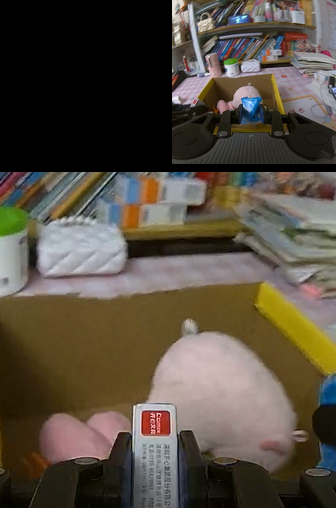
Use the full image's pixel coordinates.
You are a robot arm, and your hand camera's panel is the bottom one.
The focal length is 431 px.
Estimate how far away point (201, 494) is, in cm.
9.8
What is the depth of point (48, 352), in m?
0.335
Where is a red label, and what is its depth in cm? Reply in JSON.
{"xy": [154, 482], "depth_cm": 11.9}
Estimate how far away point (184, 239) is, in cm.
77.4
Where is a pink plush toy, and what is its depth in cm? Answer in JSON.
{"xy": [216, 396], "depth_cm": 27.6}
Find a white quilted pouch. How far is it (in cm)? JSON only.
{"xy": [81, 247], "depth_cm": 58.5}
